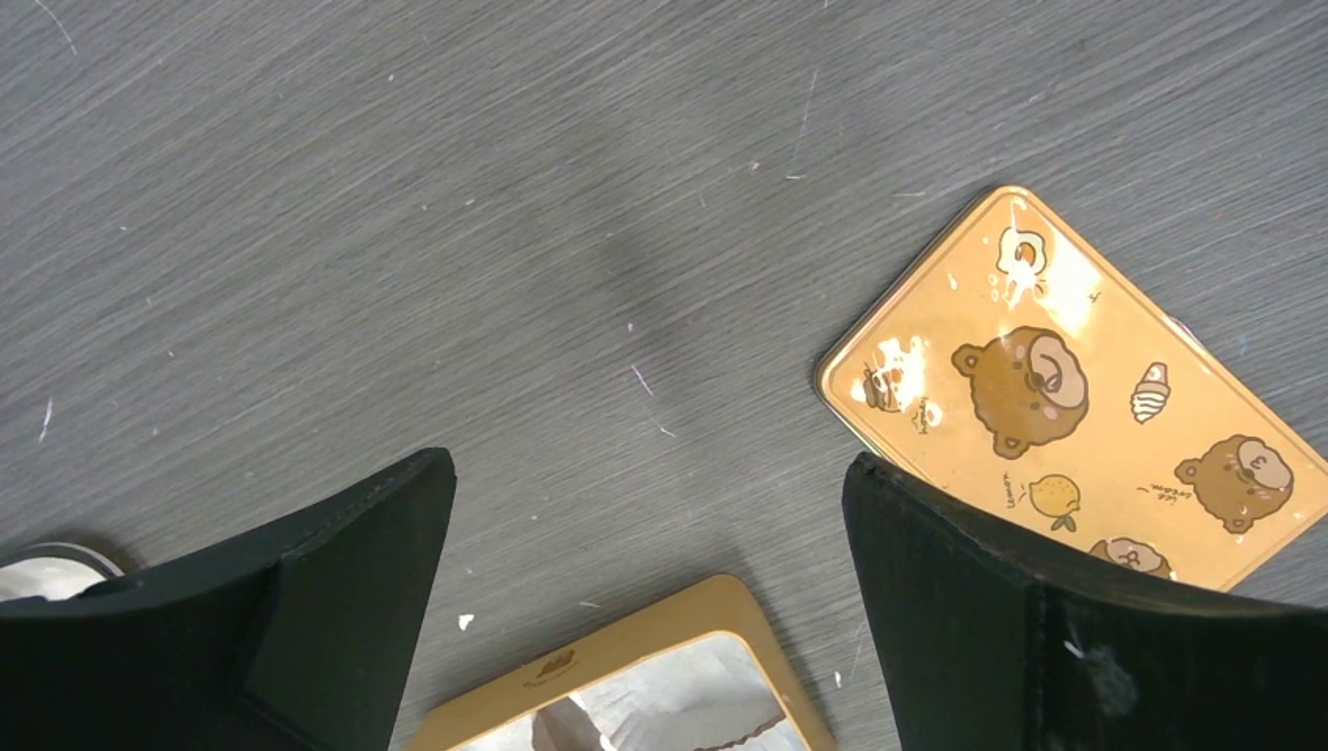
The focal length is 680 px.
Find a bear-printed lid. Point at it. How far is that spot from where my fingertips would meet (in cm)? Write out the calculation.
Where the fingertips would meet: at (642, 466), depth ≈ 14.9 cm
Bear-printed lid: at (1017, 379), depth ≈ 27.8 cm
Ahead = object depth − fingertip depth = 27.8 − 14.9 = 12.9 cm
Right of the fingertips ≈ 15.2 cm
Down from the fingertips ≈ -2.0 cm
Distance = √(ahead² + right² + down²) = √(12.9² + 15.2² + (-2.0)²) = 20.0 cm
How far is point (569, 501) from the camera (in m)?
0.322
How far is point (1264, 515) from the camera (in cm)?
27.4
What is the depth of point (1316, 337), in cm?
27.3
